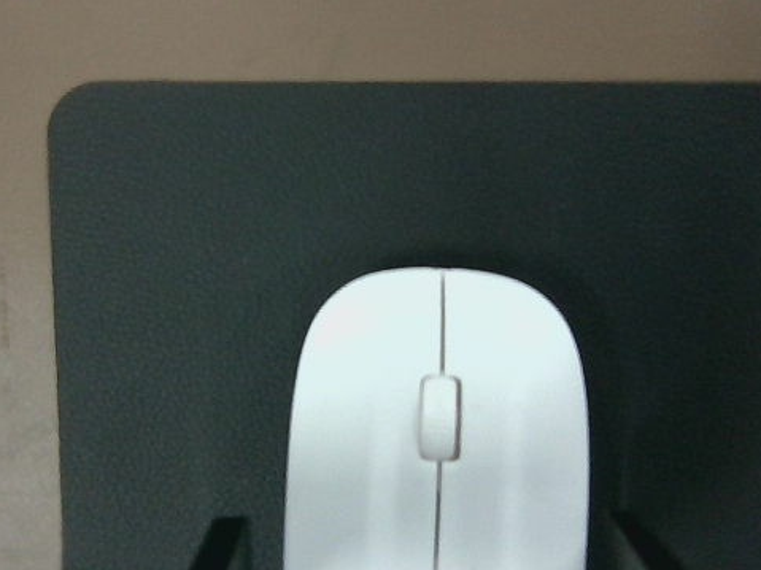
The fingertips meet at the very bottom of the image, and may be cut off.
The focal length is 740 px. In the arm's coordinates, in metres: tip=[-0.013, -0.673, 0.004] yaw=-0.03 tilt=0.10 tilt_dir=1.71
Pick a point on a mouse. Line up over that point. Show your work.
Mouse: at (437, 492)
Where the gripper would land: (423, 543)
Error right in the picture ≈ 0.002 m
Error up in the picture ≈ 0.017 m
Picture right, in the arm's axes = (cos(yaw), sin(yaw)) = (cos(-0.03), sin(-0.03)) = (1.000, -0.030)
Picture up, in the arm's axes = (-sin(yaw), cos(yaw)) = (0.030, 1.000)
Move = error right × picture right + error up × picture up = 0.002 × (1.000, -0.030) + 0.017 × (0.030, 1.000) = (0.003, 0.017) m
New position = tip + move = (-0.013, -0.673) + (0.003, 0.017) = (-0.010, -0.656) m
Length of the move = √(0.003² + 0.017²) = 0.017 m
Lined up before the move (within 0.02 m)? 0.017 < 0.02, so yes
